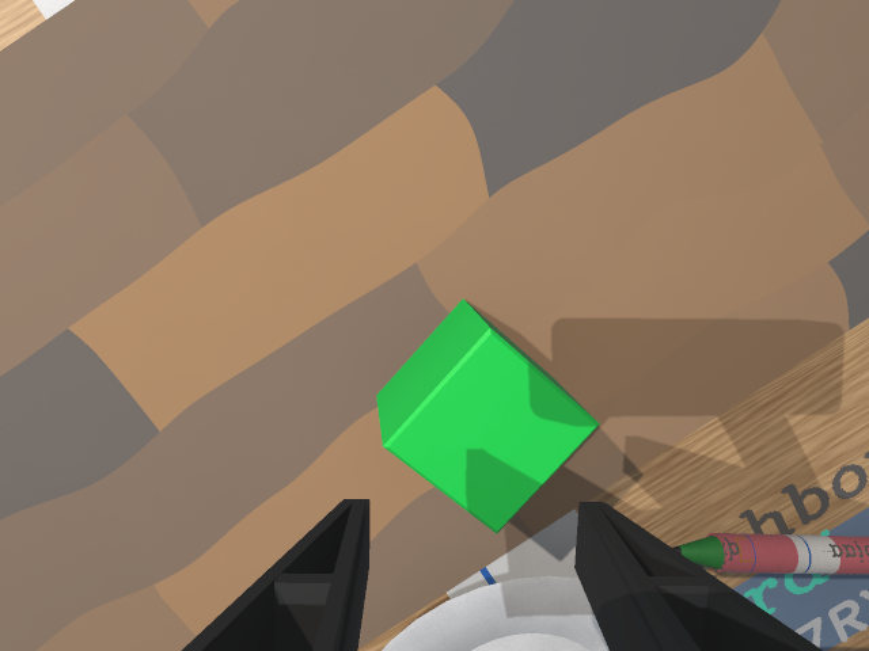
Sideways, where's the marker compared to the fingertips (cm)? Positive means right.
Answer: +13.3
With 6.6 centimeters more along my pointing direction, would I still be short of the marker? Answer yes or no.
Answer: yes
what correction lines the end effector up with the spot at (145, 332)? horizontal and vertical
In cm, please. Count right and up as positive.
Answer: [-10.1, +1.2]
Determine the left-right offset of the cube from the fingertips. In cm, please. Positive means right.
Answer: +0.9
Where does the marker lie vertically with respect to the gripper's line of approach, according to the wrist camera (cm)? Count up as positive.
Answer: -8.2
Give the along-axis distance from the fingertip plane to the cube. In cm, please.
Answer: 8.0
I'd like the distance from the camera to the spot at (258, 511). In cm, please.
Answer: 23.6
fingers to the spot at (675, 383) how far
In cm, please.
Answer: 16.3
